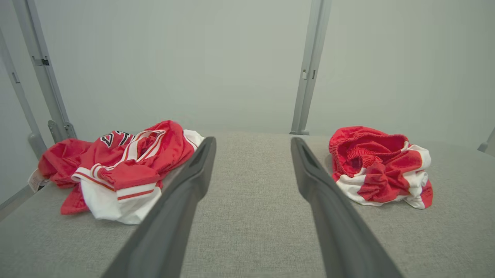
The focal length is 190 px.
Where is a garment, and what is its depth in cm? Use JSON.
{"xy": [381, 172], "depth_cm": 27.0}
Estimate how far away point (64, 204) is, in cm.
24.7
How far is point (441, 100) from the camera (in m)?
0.796
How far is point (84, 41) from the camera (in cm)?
67.6
